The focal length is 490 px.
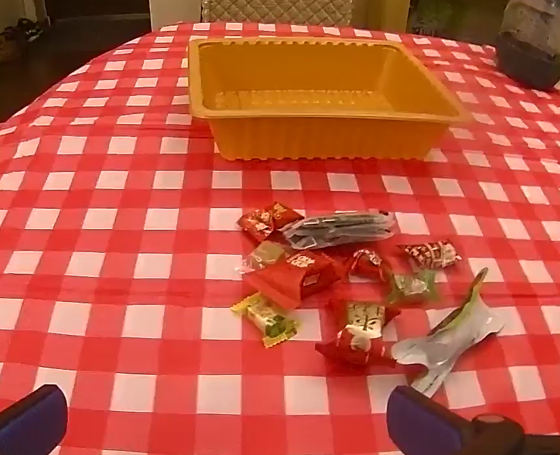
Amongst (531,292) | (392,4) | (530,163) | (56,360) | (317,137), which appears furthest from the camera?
(392,4)

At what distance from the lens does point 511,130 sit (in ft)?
1.935

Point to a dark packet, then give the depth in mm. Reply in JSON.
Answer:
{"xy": [339, 229], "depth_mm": 376}

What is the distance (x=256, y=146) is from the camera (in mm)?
464

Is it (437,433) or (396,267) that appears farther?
(396,267)

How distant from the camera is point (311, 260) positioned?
1.152 feet

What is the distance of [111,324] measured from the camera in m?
0.328

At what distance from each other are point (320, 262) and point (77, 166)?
27.5 cm

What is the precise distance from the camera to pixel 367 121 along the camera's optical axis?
45.1cm

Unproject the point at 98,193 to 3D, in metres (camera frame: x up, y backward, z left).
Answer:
(0.034, -0.437, 0.169)

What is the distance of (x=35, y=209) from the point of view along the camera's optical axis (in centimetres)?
41.5

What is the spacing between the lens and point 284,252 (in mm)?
376

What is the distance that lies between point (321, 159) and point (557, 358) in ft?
0.966

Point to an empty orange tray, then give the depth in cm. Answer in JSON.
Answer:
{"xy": [240, 51], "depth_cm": 57.6}

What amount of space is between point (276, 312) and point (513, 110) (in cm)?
51.0

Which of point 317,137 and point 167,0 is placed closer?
point 317,137

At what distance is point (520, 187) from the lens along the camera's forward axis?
495 millimetres

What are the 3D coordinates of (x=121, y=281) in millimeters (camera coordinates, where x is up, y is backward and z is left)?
(-41, -358, 121)

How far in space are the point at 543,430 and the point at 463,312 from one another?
0.105 meters

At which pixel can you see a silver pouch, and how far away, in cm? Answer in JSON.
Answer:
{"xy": [450, 337], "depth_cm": 31.4}
